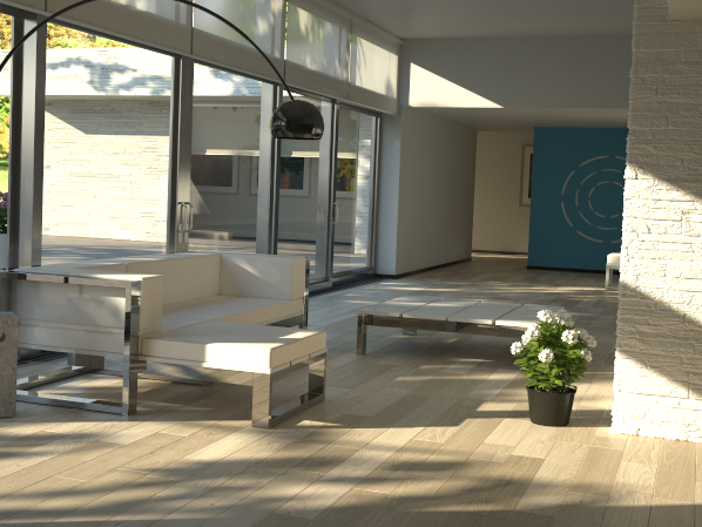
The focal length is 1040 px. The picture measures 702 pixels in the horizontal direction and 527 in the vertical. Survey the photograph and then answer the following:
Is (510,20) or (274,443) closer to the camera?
(274,443)

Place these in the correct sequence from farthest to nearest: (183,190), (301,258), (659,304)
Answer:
1. (183,190)
2. (301,258)
3. (659,304)

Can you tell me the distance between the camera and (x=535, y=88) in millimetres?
12702

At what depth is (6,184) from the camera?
6034 millimetres

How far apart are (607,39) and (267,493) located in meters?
9.88

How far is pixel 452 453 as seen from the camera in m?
4.51

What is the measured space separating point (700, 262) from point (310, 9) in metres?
6.13

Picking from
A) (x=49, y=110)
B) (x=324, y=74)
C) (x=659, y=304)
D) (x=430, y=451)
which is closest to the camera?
(x=430, y=451)

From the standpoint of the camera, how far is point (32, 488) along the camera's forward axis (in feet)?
12.1

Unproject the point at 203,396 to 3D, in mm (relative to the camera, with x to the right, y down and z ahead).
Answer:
(-777, 699, 5467)

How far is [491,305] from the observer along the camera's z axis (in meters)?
7.73

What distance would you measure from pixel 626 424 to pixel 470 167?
1255 cm

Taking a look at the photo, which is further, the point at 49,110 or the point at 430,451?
the point at 49,110

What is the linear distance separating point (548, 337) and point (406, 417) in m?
0.80

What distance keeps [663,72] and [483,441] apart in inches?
75.0

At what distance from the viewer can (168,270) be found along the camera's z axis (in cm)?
631

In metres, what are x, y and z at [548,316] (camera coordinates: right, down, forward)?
(0.96, 0.26, 5.14)

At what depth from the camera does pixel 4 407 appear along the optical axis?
474 cm

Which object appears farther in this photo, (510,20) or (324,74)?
(510,20)

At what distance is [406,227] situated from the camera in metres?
13.8

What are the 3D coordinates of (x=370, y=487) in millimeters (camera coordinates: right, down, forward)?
(71, 841, 3930)

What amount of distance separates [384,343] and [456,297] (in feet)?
12.4

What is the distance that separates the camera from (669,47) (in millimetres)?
4880
